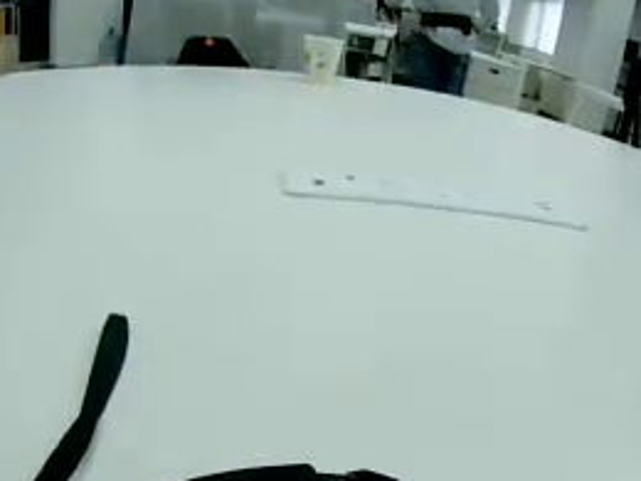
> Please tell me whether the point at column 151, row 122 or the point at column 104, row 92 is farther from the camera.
The point at column 104, row 92
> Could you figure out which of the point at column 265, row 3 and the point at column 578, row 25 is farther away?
The point at column 578, row 25
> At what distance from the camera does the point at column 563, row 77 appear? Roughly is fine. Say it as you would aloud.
Four hundred eighty-nine centimetres
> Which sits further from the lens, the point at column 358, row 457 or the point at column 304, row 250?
The point at column 304, row 250
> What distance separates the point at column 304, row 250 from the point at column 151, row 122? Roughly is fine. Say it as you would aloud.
Thirty-five centimetres
